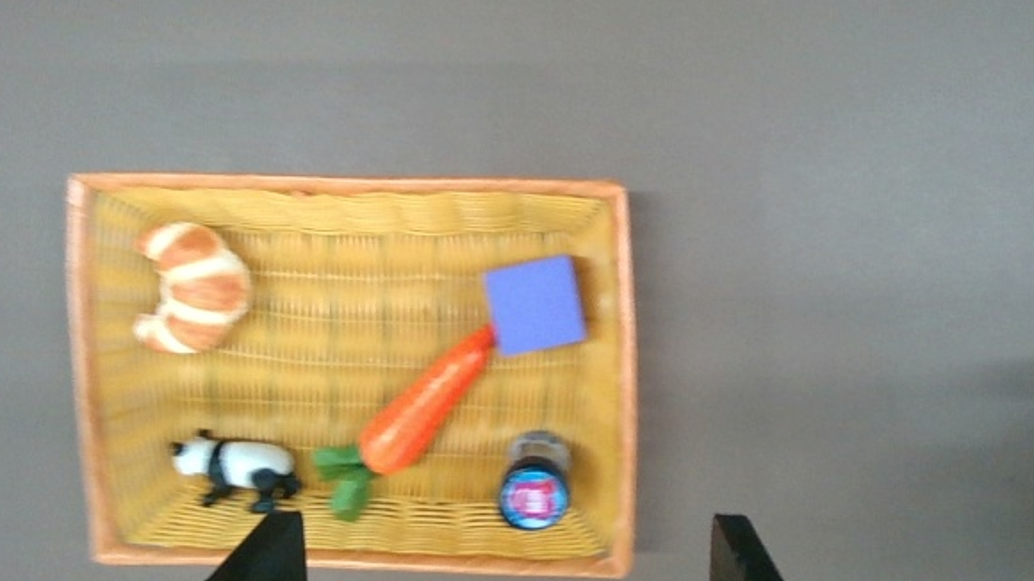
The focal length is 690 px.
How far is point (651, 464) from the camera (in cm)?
55.7
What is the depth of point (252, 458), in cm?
52.8
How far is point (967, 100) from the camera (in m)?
0.535
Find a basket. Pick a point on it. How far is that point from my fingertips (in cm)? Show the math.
Where the fingertips would meet: pixel (507, 555), depth: about 16.4 cm
Basket: pixel (364, 268), depth: about 54.5 cm
Forward = object depth - fingertip depth = 54.5 - 16.4 = 38.1 cm
Right of the fingertips: about -13.7 cm
Down from the fingertips: about -8.3 cm
Straight-line distance = sqrt(forward^2 + right^2 + down^2) = sqrt(38.1^2 + (-13.7)^2 + (-8.3)^2) = 41.3 cm
